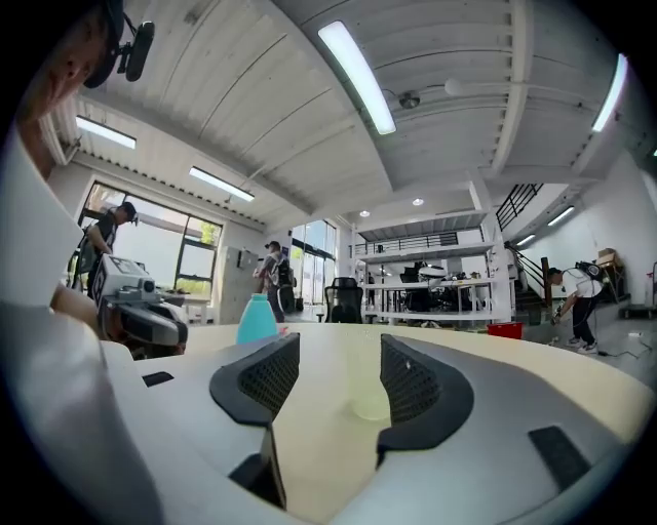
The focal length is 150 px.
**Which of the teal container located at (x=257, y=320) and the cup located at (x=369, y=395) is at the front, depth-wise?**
The cup, it seems.

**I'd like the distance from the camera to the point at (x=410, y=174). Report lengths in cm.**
It's 237.3 centimeters away.

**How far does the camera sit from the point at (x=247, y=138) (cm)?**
The depth is 167.9 centimeters.

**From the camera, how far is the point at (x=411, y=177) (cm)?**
It's roughly 244.4 centimeters from the lens.

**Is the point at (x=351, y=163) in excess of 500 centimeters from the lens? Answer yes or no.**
no

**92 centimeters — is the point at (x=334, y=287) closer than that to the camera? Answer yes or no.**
no

